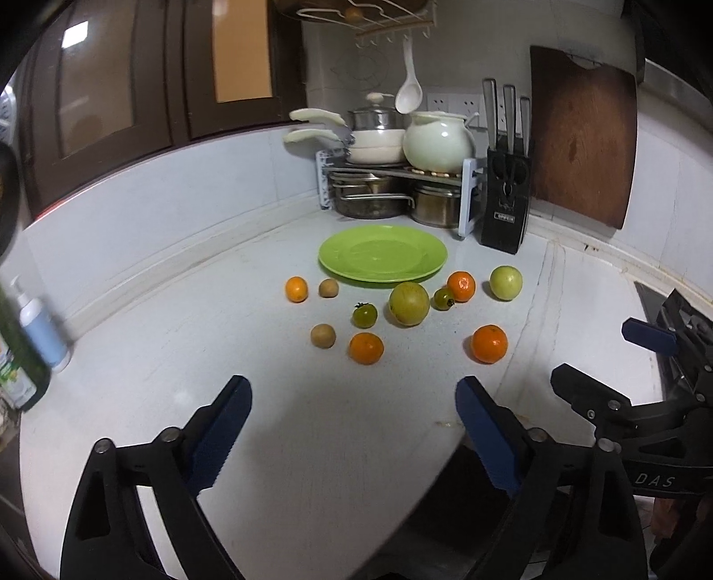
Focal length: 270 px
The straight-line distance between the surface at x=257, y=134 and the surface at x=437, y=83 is 474 mm.
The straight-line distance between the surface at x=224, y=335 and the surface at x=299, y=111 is 504 mm.
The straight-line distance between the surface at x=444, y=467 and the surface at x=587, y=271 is 514 mm.
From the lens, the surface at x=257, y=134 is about 510 mm away.
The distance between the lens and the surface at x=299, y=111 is 498 mm.
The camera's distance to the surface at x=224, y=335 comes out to 328 mm.
